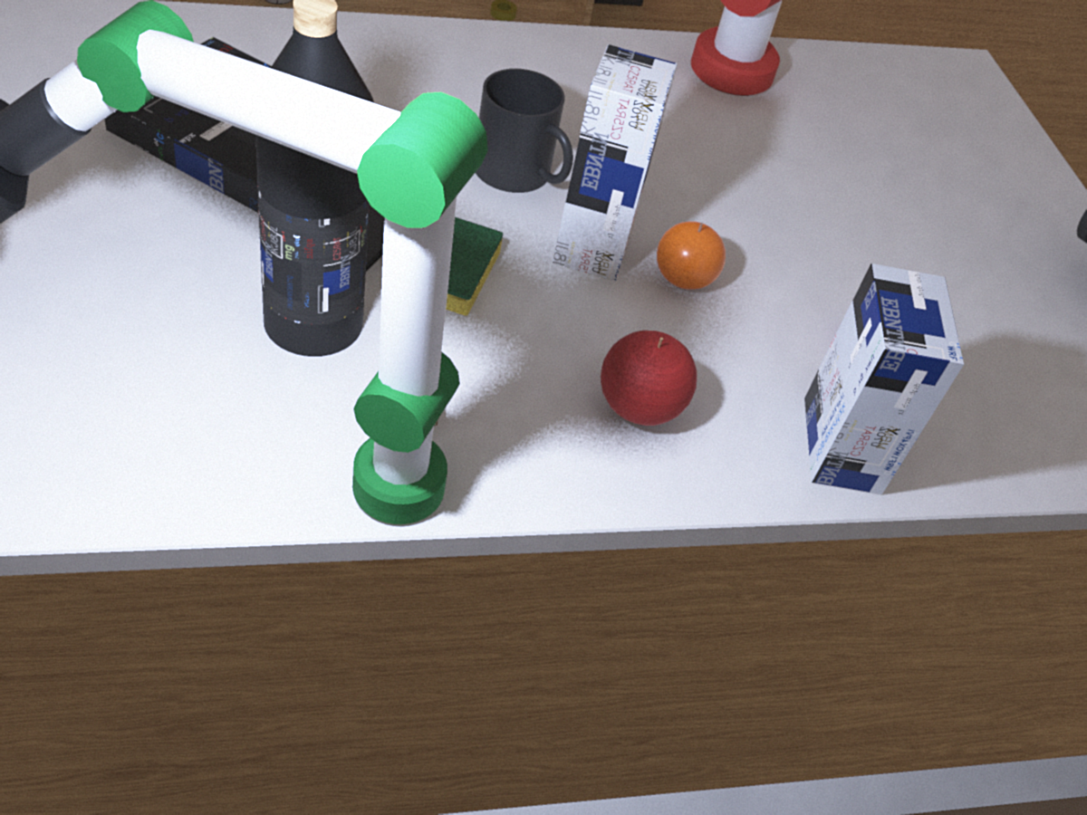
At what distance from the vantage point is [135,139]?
1136 millimetres

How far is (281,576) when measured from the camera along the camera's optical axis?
181.9cm

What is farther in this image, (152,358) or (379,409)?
(152,358)

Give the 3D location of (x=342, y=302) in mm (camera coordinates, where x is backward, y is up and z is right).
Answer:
(-960, 88, -169)

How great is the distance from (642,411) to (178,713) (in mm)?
1018

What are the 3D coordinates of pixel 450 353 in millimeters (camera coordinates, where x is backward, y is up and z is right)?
(-1023, 48, -83)

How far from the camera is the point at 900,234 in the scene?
1.244 m

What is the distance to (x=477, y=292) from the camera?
3.500ft

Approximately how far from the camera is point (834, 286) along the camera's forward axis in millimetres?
1168

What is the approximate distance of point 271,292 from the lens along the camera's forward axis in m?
0.955

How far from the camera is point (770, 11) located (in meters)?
1.317

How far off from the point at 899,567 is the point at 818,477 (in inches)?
44.80

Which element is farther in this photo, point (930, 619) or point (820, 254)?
point (930, 619)

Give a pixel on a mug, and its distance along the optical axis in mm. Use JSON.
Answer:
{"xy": [523, 135], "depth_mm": 1134}

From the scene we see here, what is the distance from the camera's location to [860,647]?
1.900 m

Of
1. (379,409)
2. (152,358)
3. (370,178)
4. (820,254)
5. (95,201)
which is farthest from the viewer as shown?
(820,254)

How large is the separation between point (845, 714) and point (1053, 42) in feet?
8.179

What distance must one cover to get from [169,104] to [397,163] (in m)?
0.595
